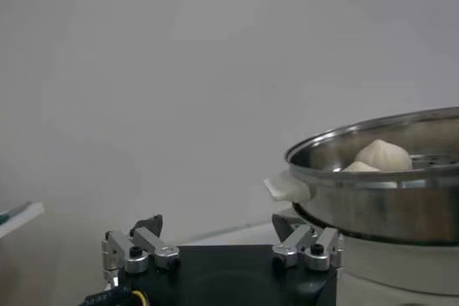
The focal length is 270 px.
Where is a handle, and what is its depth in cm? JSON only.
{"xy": [288, 190], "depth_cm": 34.1}
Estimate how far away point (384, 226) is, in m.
0.263
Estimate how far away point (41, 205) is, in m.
0.597
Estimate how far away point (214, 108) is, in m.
0.656
